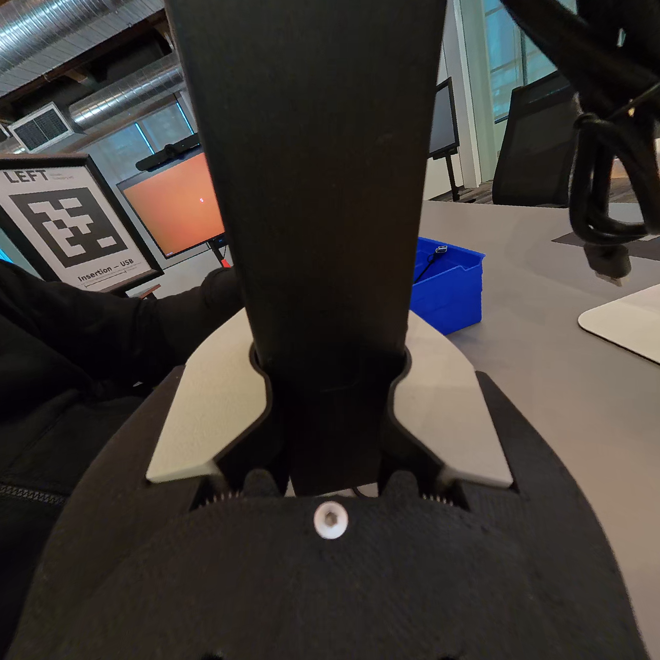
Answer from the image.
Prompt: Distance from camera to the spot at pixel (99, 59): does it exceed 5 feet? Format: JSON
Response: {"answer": true}

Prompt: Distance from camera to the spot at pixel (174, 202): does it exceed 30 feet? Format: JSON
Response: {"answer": false}

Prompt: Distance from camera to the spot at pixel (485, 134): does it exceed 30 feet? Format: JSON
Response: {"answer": false}

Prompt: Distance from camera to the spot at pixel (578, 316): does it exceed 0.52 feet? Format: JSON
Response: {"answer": true}

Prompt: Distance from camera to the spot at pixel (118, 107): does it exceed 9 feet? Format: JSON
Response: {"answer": true}

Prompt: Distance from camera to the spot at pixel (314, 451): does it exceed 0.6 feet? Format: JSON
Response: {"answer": false}

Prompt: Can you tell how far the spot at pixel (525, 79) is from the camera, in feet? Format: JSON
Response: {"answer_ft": 14.1}

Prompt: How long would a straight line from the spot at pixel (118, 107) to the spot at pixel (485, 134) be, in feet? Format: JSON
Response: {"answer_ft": 17.3}

